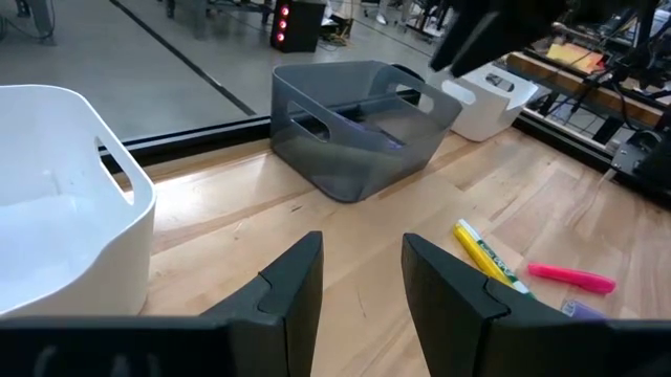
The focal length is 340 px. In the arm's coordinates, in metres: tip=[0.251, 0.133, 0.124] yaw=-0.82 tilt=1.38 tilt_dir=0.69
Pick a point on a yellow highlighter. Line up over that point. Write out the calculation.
Yellow highlighter: pixel (483, 261)
Spot straight below the gripper: below the picture
Error right in the picture: about 0.154 m
Error up in the picture: about 0.142 m
Picture right, in the arm's axes = (cos(yaw), sin(yaw)) = (cos(-0.82), sin(-0.82)) = (0.682, -0.731)
Picture up, in the arm's axes = (-sin(yaw), cos(yaw)) = (0.731, 0.682)
Move = error right * picture right + error up * picture up = 0.154 * (0.682, -0.731) + 0.142 * (0.731, 0.682) = (0.209, -0.016) m
New position = tip + move = (0.251, 0.133) + (0.209, -0.016) = (0.460, 0.117) m
Length of the move = sqrt(0.209^2 + (-0.016)^2) = 0.210 m
Lined up to begin with (within 0.02 m)? 0.210 >= 0.02, so no
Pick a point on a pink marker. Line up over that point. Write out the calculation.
Pink marker: pixel (594, 283)
Spot straight below the gripper: below the picture
Error right in the picture: about 0.268 m
Error up in the picture: about 0.140 m
Picture right, in the arm's axes = (cos(yaw), sin(yaw)) = (cos(-0.82), sin(-0.82)) = (0.682, -0.731)
Picture up, in the arm's axes = (-sin(yaw), cos(yaw)) = (0.731, 0.682)
Move = error right * picture right + error up * picture up = 0.268 * (0.682, -0.731) + 0.140 * (0.731, 0.682) = (0.285, -0.100) m
New position = tip + move = (0.251, 0.133) + (0.285, -0.100) = (0.536, 0.033) m
Length of the move = sqrt(0.285^2 + (-0.100)^2) = 0.302 m
Lined up to begin with (within 0.02 m)? 0.302 >= 0.02, so no
